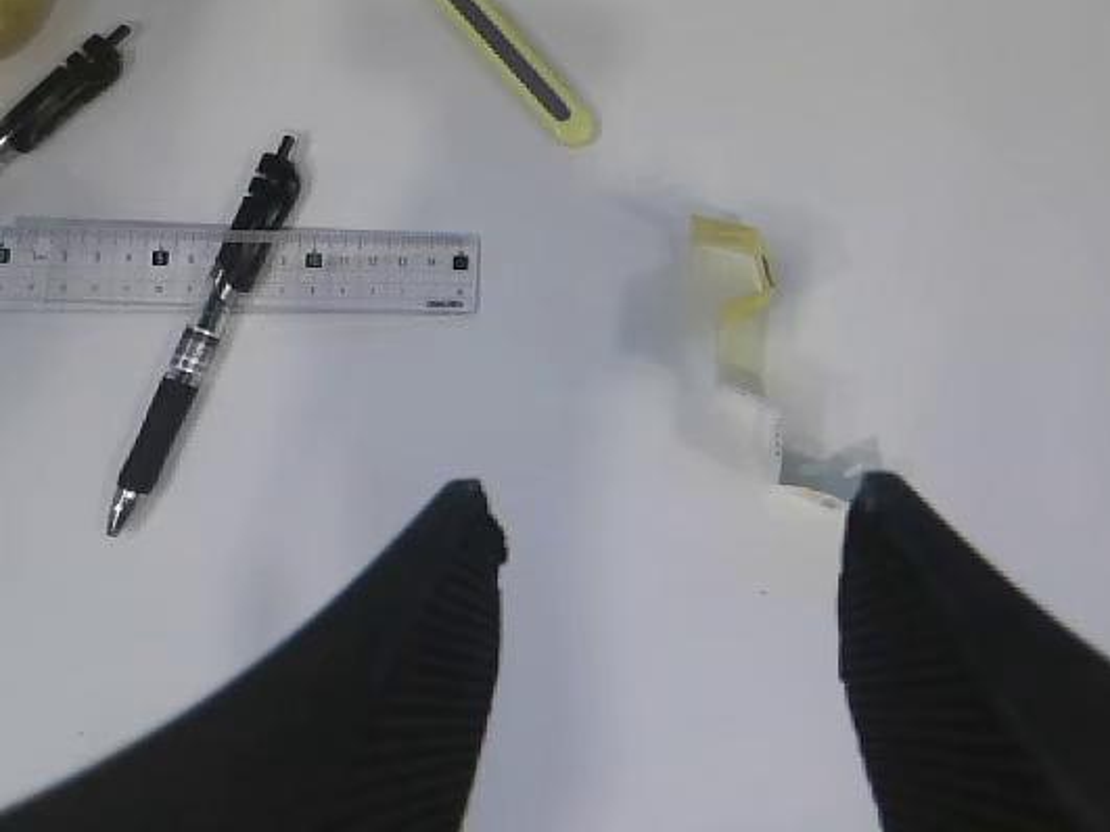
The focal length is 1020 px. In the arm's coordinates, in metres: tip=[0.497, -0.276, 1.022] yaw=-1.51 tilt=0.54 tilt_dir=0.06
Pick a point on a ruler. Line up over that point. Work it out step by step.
Ruler: pixel (57, 262)
Going straight down, the gripper lands at: (650, 442)
Error right in the image: about -0.199 m
Error up in the image: about 0.063 m
Image right, in the arm's axes = (cos(yaw), sin(yaw)) = (cos(-1.51), sin(-1.51)) = (0.061, -0.998)
Image up, in the arm's axes = (-sin(yaw), cos(yaw)) = (0.998, 0.061)
Move = error right * image right + error up * image up = -0.199 * (0.061, -0.998) + 0.063 * (0.998, 0.061) = (0.051, 0.202) m
New position = tip + move = (0.497, -0.276) + (0.051, 0.202) = (0.548, -0.074) m
Distance to move = sqrt(0.051^2 + 0.202^2) = 0.208 m
Already lined up (within 0.02 m)? 0.208 >= 0.02, so no
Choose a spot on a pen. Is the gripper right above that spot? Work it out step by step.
Pen: pixel (276, 185)
Going straight down, the gripper lands at: (650, 442)
Error right in the image: about -0.132 m
Error up in the image: about 0.092 m
Image right, in the arm's axes = (cos(yaw), sin(yaw)) = (cos(-1.51), sin(-1.51)) = (0.061, -0.998)
Image up, in the arm's axes = (-sin(yaw), cos(yaw)) = (0.998, 0.061)
Move = error right * image right + error up * image up = -0.132 * (0.061, -0.998) + 0.092 * (0.998, 0.061) = (0.084, 0.137) m
New position = tip + move = (0.497, -0.276) + (0.084, 0.137) = (0.581, -0.139) m
Distance to move = sqrt(0.084^2 + 0.137^2) = 0.161 m
Lined up (within 0.02 m)? 0.161 >= 0.02, so no
